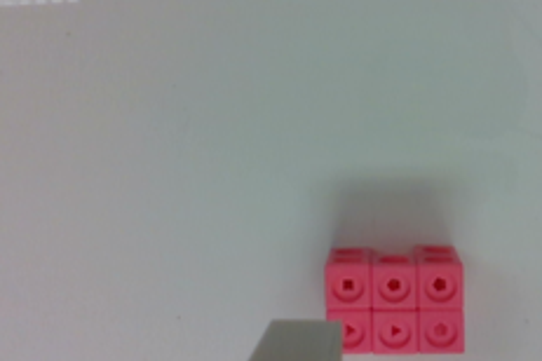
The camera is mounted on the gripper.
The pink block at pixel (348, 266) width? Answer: 0.7 inches
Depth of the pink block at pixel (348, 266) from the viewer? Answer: 12.1 inches
